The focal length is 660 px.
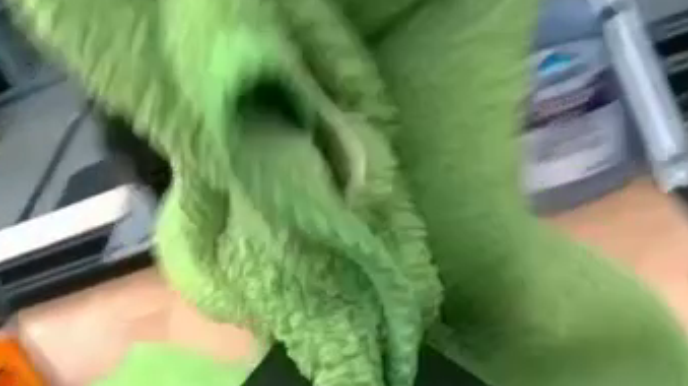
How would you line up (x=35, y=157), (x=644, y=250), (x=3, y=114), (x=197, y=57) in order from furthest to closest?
1. (x=3, y=114)
2. (x=35, y=157)
3. (x=644, y=250)
4. (x=197, y=57)

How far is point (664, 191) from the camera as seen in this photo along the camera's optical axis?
47.1 centimetres

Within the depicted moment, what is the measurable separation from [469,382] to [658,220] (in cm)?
41.8

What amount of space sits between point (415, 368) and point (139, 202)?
636 mm

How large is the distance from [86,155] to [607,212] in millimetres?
3221

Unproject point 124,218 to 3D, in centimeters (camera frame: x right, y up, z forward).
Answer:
(-22.6, -2.6, 65.9)

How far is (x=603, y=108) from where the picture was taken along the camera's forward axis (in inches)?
18.11

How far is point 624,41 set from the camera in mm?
472

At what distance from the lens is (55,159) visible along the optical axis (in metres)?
3.386

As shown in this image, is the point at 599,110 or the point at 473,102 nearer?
the point at 473,102

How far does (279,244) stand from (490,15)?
0.049 m

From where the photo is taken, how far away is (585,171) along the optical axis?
1.568 feet

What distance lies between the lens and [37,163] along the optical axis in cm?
342.9

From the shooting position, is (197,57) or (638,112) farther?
(638,112)

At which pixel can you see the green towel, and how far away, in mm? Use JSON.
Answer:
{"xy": [364, 366], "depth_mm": 79}

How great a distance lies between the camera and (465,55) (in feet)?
0.343

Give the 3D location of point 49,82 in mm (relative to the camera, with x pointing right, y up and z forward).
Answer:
(-2156, 812, 4695)

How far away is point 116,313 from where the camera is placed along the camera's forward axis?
0.565 meters
